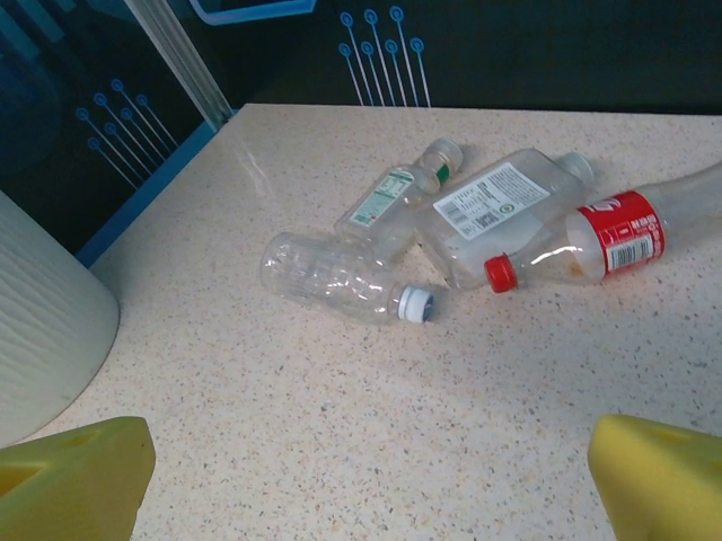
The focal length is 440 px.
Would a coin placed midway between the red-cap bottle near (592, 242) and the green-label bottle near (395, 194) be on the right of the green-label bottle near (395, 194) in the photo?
Yes

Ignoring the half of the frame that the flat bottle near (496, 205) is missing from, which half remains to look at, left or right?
Right

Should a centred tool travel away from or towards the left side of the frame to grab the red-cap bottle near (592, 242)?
Away from

